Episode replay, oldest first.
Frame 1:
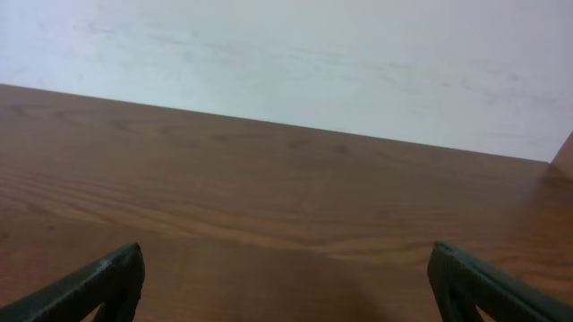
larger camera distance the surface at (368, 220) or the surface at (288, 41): the surface at (288, 41)
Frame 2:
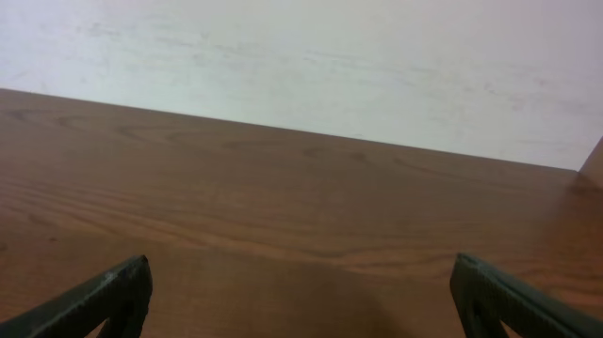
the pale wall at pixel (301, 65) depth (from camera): 21.5 inches
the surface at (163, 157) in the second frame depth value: 18.4 inches
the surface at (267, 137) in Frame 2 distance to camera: 22.6 inches
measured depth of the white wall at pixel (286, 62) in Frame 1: 21.5 inches
